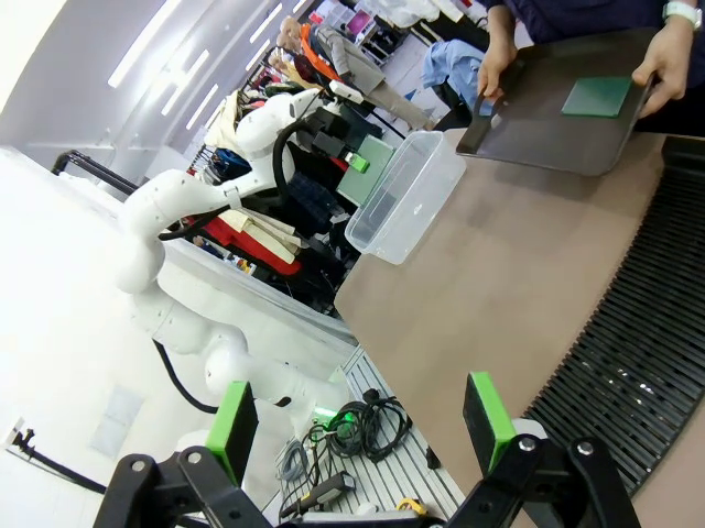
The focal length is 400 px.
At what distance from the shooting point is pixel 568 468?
0.315 feet

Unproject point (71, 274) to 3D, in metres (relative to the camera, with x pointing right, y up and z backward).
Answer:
(-1.433, -0.012, -1.660)

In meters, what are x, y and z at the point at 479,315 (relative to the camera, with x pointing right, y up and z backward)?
(0.205, -0.070, -0.621)

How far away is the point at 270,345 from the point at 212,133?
117.1cm

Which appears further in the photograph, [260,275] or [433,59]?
[260,275]

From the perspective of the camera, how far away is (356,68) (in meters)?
3.007

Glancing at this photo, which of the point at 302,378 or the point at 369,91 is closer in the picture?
the point at 302,378

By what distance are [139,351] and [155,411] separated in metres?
0.388

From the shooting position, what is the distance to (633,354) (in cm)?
34.6

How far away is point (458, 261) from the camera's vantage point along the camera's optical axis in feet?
2.430

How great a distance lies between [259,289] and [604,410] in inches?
82.95

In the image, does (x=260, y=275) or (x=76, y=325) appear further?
(x=260, y=275)

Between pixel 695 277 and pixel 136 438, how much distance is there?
254.7cm

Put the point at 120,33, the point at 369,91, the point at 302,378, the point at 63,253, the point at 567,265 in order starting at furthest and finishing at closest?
the point at 369,91 → the point at 120,33 → the point at 63,253 → the point at 302,378 → the point at 567,265

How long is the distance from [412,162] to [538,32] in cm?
45.6

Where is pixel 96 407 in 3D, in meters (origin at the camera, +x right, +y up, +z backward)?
(-1.482, -0.783, -1.860)

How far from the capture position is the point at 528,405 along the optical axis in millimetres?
456

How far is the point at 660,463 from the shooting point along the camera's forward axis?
26.6cm

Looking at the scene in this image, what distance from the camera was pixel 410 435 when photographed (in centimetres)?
80.2

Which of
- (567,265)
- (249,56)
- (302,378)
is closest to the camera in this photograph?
(567,265)

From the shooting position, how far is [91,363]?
179.8 cm

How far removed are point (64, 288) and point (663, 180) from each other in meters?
2.284

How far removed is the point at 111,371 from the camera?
6.044ft
